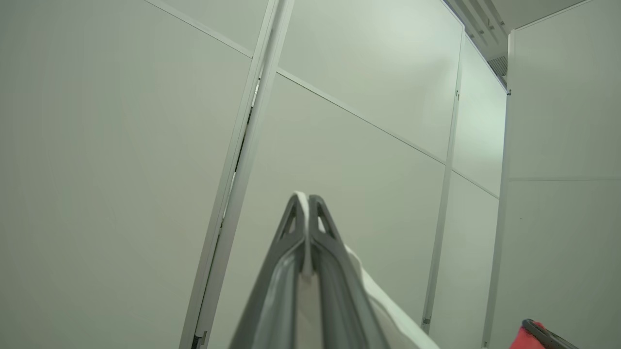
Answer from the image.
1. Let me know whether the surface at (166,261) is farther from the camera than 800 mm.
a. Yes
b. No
b.
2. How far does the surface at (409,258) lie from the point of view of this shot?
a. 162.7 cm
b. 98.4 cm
b.
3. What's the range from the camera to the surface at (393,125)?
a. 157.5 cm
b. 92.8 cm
b.
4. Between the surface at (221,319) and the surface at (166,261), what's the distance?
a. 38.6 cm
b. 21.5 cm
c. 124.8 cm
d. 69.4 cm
b.
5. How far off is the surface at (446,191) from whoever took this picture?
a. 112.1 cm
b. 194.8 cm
a.
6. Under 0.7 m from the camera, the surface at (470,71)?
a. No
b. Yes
a.
